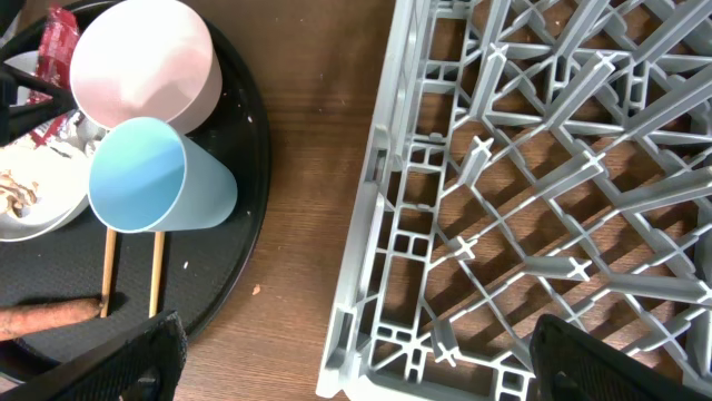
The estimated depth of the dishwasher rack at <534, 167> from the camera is 27 cm.
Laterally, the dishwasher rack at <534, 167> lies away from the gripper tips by 13 cm right.
